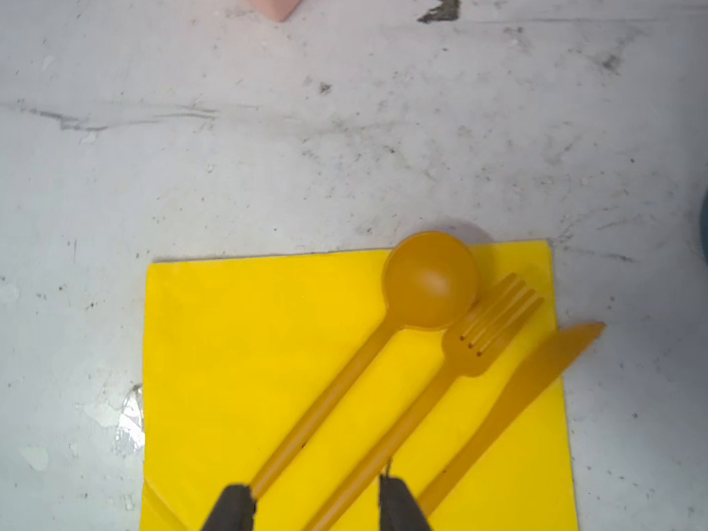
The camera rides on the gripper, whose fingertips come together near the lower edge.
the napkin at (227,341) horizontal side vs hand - Left
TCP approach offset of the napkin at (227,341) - 0.126 m
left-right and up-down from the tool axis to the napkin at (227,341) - Left by 0.038 m and down by 0.060 m
